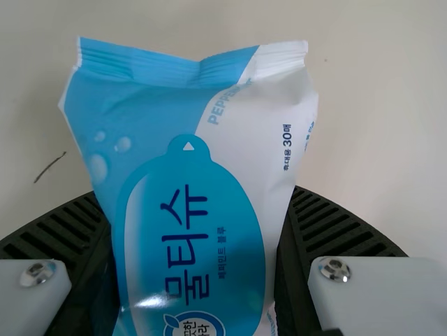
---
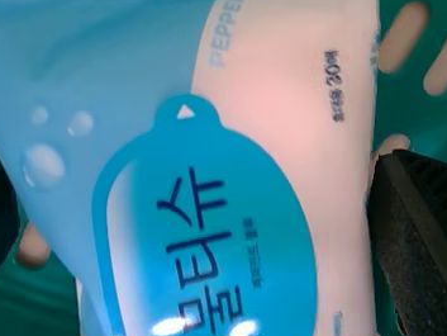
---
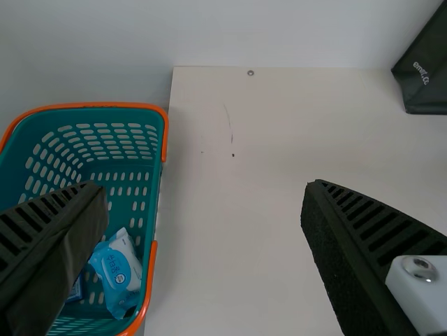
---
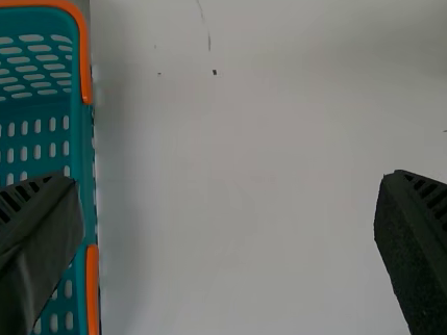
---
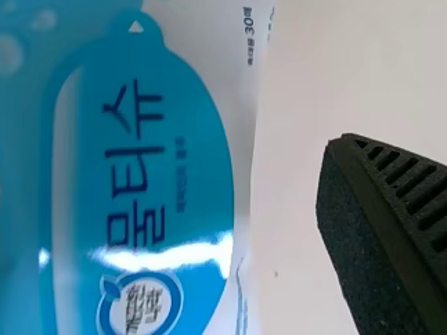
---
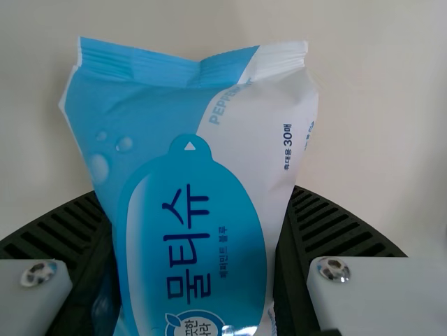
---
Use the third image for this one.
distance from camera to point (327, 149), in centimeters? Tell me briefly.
The depth is 51.0 centimeters.

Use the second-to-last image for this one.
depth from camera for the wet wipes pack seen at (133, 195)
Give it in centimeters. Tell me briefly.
It's about 10.5 centimeters away.

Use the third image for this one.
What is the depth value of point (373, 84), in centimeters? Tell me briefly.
Roughly 58.1 centimeters from the viewpoint.

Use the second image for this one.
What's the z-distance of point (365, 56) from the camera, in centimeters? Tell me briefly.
About 9.8 centimeters from the camera.

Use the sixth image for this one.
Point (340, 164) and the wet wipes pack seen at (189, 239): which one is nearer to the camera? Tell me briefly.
The closer one is the wet wipes pack seen at (189, 239).

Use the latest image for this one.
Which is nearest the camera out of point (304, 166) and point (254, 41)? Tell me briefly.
Looks like point (254, 41).

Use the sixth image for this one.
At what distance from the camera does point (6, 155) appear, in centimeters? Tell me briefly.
Looks like 14.0 centimeters.

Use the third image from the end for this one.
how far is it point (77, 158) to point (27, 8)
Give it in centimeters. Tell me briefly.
That's roughly 17.0 centimeters.

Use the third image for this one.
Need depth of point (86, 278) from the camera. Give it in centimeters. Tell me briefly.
The camera is 53.3 centimeters from point (86, 278).

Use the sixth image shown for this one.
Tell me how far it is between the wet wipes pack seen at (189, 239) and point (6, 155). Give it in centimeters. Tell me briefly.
About 12.0 centimeters apart.

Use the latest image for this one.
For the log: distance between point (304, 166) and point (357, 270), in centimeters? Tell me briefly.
Straight line: 10.0 centimeters.

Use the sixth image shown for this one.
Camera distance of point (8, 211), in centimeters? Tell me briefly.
Roughly 15.0 centimeters.

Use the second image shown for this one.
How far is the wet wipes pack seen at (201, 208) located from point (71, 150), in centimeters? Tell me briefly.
Around 2.7 centimeters.

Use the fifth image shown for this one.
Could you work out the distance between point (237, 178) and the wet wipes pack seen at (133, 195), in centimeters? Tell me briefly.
Around 2.3 centimeters.

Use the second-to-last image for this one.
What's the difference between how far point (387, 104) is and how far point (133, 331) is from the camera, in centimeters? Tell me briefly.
9.7 centimeters more distance.

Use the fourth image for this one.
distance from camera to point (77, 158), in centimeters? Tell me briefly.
Depth: 36.1 centimeters.

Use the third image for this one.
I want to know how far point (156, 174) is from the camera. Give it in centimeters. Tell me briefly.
It's about 42.2 centimeters away.

